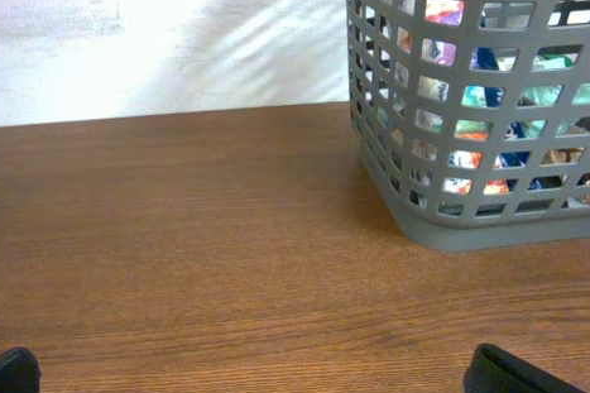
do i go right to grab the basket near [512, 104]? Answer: Yes
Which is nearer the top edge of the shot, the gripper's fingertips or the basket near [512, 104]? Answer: The basket near [512, 104]
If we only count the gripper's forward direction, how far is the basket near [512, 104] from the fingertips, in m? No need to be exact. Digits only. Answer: 0.18
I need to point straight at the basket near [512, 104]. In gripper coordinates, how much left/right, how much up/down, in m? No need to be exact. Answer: right 0.15 / up 0.03
